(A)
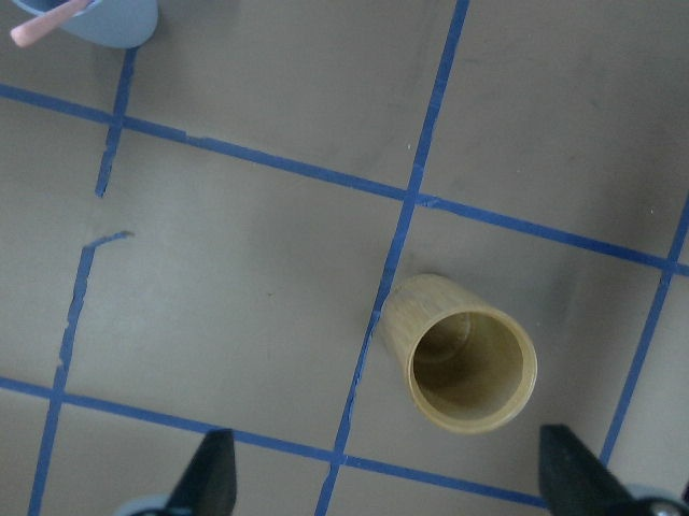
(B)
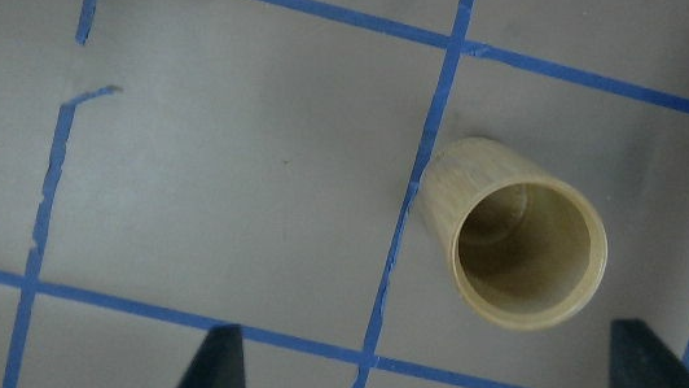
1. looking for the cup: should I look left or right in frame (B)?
right
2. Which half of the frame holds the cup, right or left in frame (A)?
right
